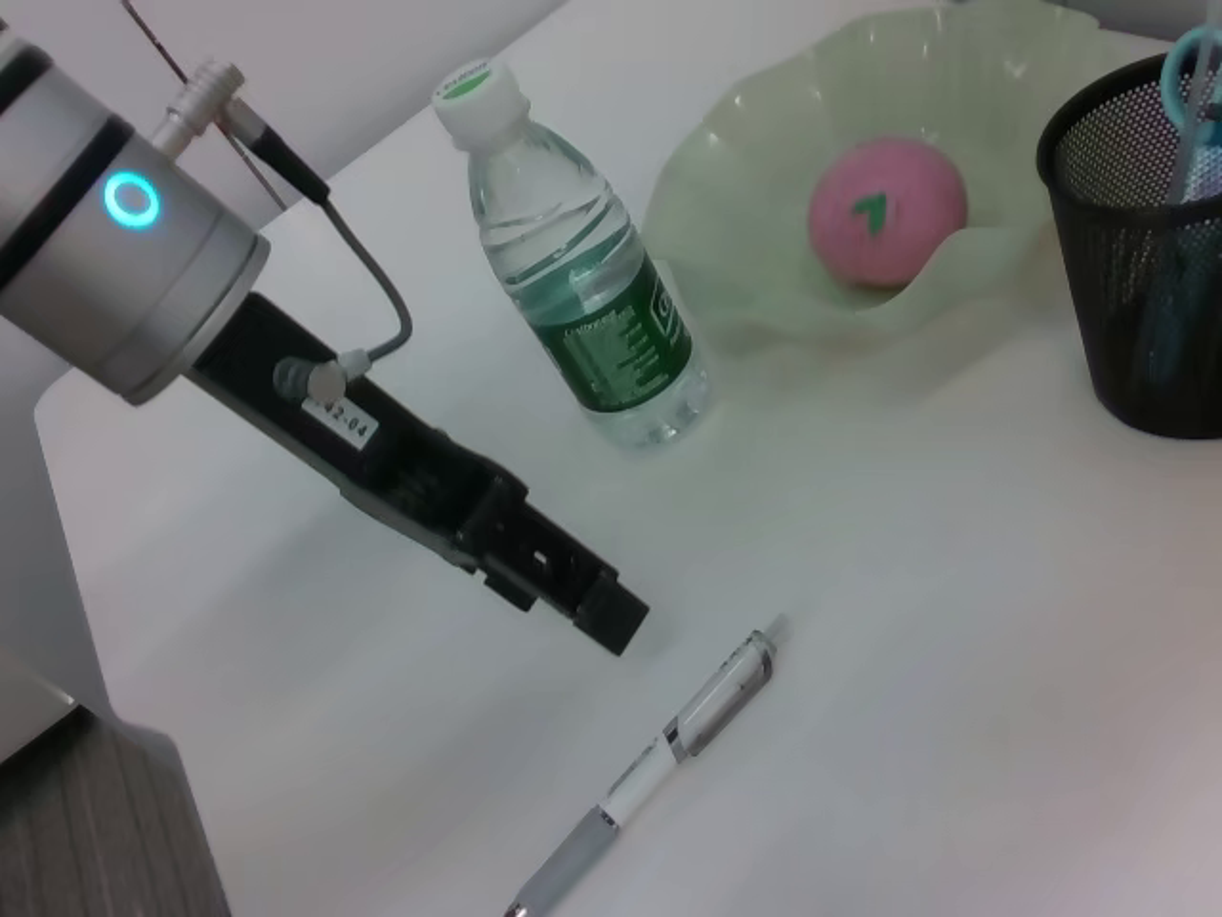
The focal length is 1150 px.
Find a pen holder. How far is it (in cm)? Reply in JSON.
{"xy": [1142, 258], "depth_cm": 35.6}
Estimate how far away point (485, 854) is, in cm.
41.6
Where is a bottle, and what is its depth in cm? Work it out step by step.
Pixel: (558, 234)
Edges: (468, 65), (664, 441)
Span in pixels = sqrt((664 - 468)**2 + (441 - 65)**2) = 424 px
Real span ~ 18.1 cm
Distance = focal length * real span / span in pixels = 1150 * 18.1 / 424 = 49.1 cm
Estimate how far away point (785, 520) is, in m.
0.46
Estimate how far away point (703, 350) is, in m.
0.56
